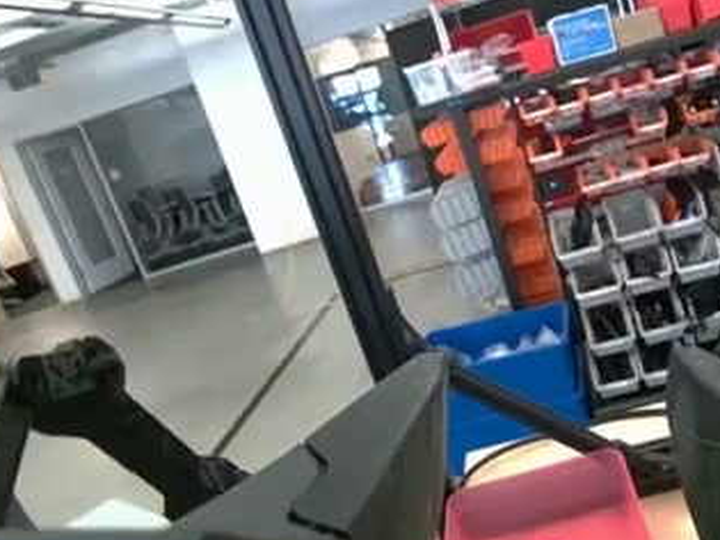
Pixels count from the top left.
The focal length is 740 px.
- Farther one, the surface at 220,417 or the surface at 632,371?
Options: the surface at 220,417 | the surface at 632,371
- the surface at 220,417
- At what distance from the camera does the surface at 318,371 appear?
Options: 5.93m | 12.50m | 8.61m | 4.09m
- 4.09m
- Judge whether the surface at 472,143 lies more than 2m away from the camera.
Options: No | Yes
- Yes
- Farther one, the surface at 145,65 or the surface at 456,81?
Options: the surface at 145,65 | the surface at 456,81
- the surface at 145,65
- Please determine how far apart the surface at 318,371 and the surface at 632,371 are.
Options: 0.40m | 0.69m | 2.09m | 1.20m
- 2.09m
- Q: distance between the surface at 472,143 and the surface at 236,314?
Options: 1.65m | 5.54m | 3.02m
- 3.02m
- Measure how far the surface at 145,65 and the surface at 456,81 are from each other.
Options: 8.31m | 3.32m | 5.25m | 13.15m
- 3.32m
